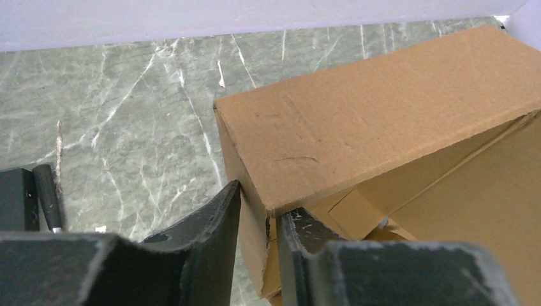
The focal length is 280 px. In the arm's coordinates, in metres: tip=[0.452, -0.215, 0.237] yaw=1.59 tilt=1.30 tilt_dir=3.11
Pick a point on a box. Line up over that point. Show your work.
Box: pixel (395, 135)
Going straight down, the gripper lands at: (258, 186)
Gap right in the image: about 0.056 m
Gap up in the image: about 0.016 m
Image right, in the arm's axes = (cos(yaw), sin(yaw)) = (cos(1.59), sin(1.59)) = (-0.019, 1.000)
Image up, in the arm's axes = (-sin(yaw), cos(yaw)) = (-1.000, -0.019)
Move = gap right * image right + gap up * image up = 0.056 * (-0.019, 1.000) + 0.016 * (-1.000, -0.019) = (-0.017, 0.056) m
New position = tip + move = (0.452, -0.215) + (-0.017, 0.056) = (0.435, -0.159) m
Distance to move = sqrt((-0.017)^2 + 0.056^2) = 0.059 m
Lined up before moving (within 0.02 m)? 0.059 >= 0.02, so no
